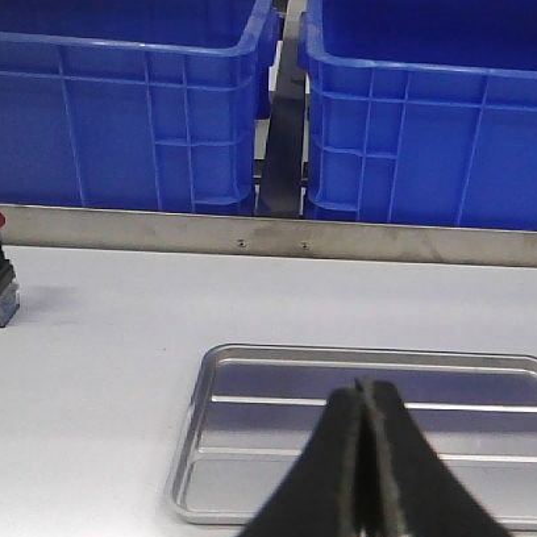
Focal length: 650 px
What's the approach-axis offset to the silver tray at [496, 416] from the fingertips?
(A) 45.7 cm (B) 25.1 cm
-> B
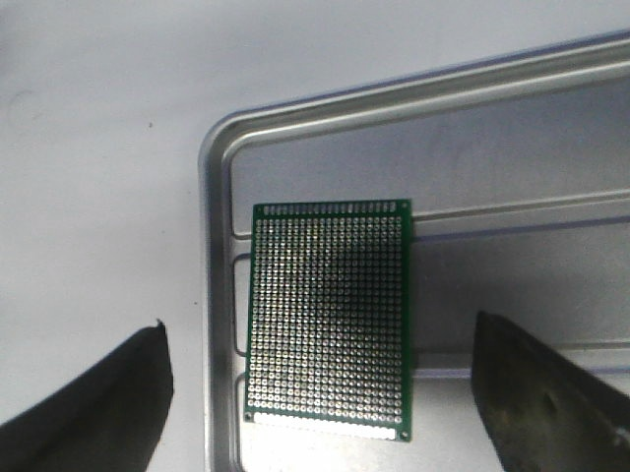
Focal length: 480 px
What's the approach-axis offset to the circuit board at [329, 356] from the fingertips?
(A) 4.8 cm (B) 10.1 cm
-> A
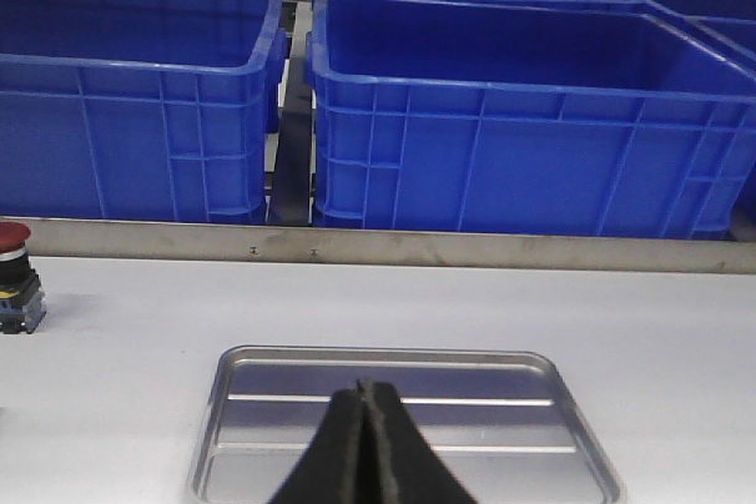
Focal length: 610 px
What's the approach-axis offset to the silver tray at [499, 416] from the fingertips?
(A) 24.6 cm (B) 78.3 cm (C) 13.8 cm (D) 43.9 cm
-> A
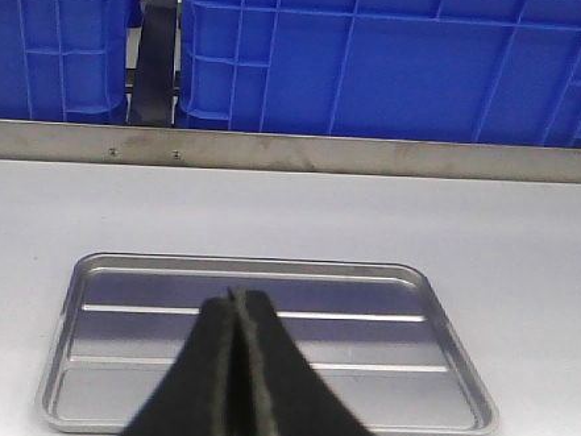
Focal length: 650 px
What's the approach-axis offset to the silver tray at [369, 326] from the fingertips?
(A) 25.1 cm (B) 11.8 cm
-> A
